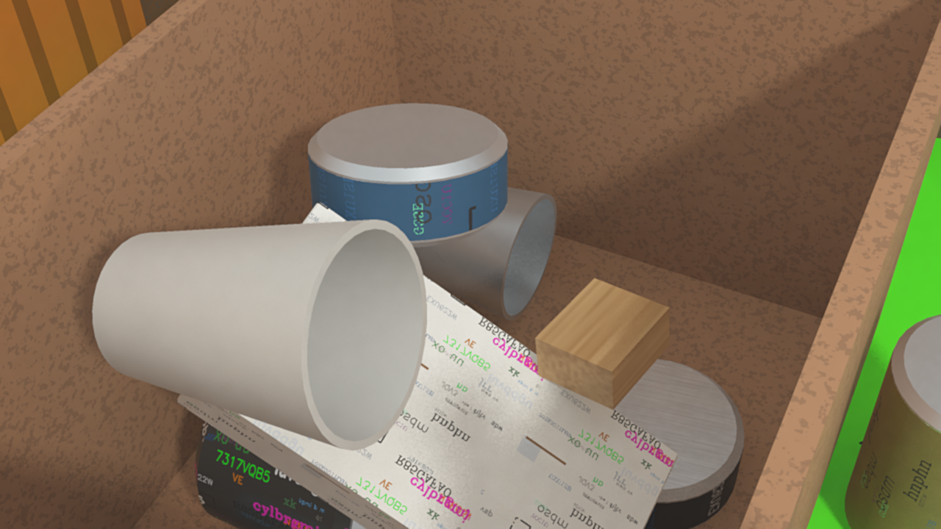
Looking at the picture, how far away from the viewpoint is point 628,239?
67.0 cm

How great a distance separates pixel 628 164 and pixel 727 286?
0.093 m

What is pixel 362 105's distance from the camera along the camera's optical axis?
64.3 centimetres

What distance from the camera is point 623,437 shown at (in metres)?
0.481

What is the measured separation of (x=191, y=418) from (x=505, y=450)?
0.193m

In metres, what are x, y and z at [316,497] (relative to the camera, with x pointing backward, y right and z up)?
(-0.485, -0.064, -0.097)

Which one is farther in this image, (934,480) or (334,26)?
(334,26)

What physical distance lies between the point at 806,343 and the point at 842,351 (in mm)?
298

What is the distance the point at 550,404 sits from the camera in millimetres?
474

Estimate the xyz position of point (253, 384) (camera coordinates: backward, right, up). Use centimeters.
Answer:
(-36.2, -6.8, -3.7)

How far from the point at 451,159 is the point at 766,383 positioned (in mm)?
240

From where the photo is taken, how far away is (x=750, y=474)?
1.869 feet

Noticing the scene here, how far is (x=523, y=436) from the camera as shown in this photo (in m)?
0.465

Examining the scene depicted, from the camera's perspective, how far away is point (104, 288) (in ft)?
1.304

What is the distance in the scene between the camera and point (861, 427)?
0.591 metres

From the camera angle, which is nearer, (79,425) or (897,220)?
(897,220)

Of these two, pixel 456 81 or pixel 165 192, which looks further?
pixel 456 81
